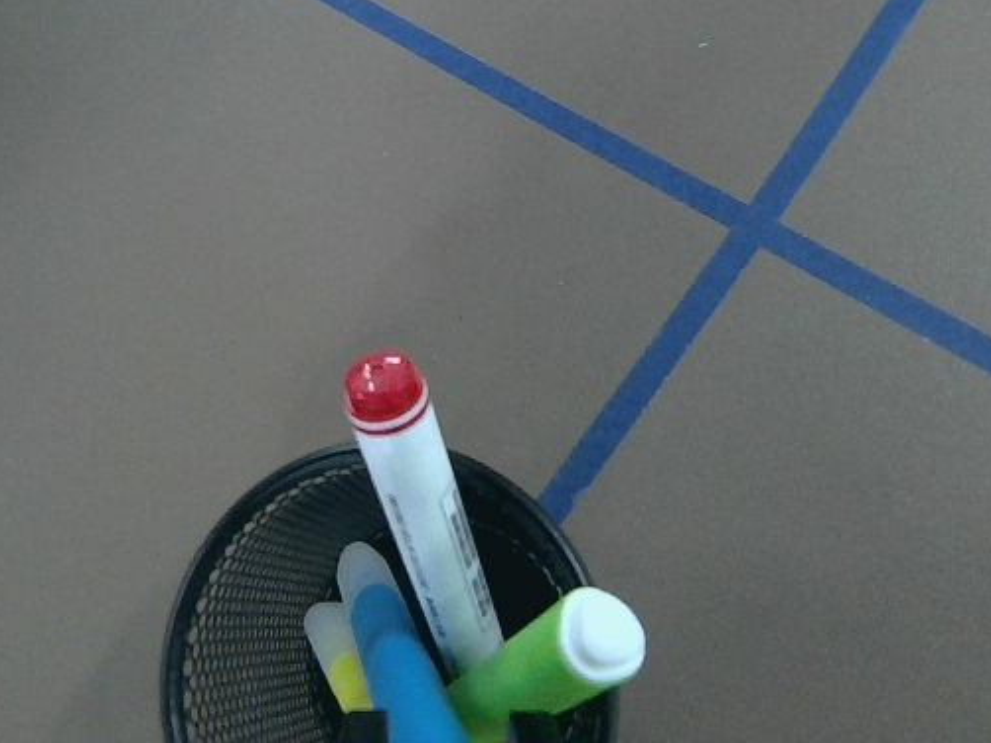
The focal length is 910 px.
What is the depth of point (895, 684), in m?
0.238
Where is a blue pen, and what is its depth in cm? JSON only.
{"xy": [403, 682], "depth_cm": 18.0}
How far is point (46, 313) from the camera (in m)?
0.336
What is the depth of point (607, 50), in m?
0.324
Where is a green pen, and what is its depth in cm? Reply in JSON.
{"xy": [579, 649], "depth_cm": 14.9}
